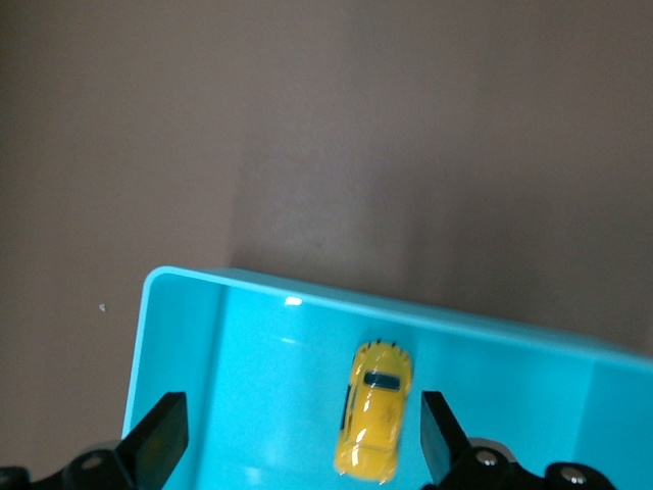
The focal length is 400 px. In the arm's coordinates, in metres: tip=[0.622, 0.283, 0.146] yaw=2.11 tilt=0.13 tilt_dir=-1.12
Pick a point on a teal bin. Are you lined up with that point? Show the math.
Teal bin: pixel (257, 347)
Going straight down, the gripper lands at: (338, 318)
Error right in the image: about -0.063 m
Error up in the image: about -0.023 m
Image right, in the arm's axes = (cos(yaw), sin(yaw)) = (cos(2.11), sin(2.11)) = (-0.513, 0.858)
Image up, in the arm's axes = (-sin(yaw), cos(yaw)) = (-0.858, -0.513)
Move = error right * image right + error up * image up = -0.063 * (-0.513, 0.858) + (-0.023) * (-0.858, -0.513) = (0.052, -0.042) m
Goal = tip + move = (0.622, 0.283) + (0.052, -0.042) = (0.674, 0.241) m
Length of the move = sqrt(0.052^2 + (-0.042)^2) = 0.067 m
Lined up (within 0.02 m)? 0.067 >= 0.02, so no
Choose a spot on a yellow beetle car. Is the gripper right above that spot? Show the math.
Yellow beetle car: pixel (382, 370)
Going straight down, the gripper lands at: (338, 318)
Error right in the image: about 0.032 m
Error up in the image: about -0.028 m
Image right, in the arm's axes = (cos(yaw), sin(yaw)) = (cos(2.11), sin(2.11)) = (-0.513, 0.858)
Image up, in the arm's axes = (-sin(yaw), cos(yaw)) = (-0.858, -0.513)
Move = error right * image right + error up * image up = 0.032 * (-0.513, 0.858) + (-0.028) * (-0.858, -0.513) = (0.008, 0.042) m
Goal = tip + move = (0.622, 0.283) + (0.008, 0.042) = (0.630, 0.325) m
Length of the move = sqrt(0.008^2 + 0.042^2) = 0.043 m
Lined up (within 0.02 m)? 0.043 >= 0.02, so no
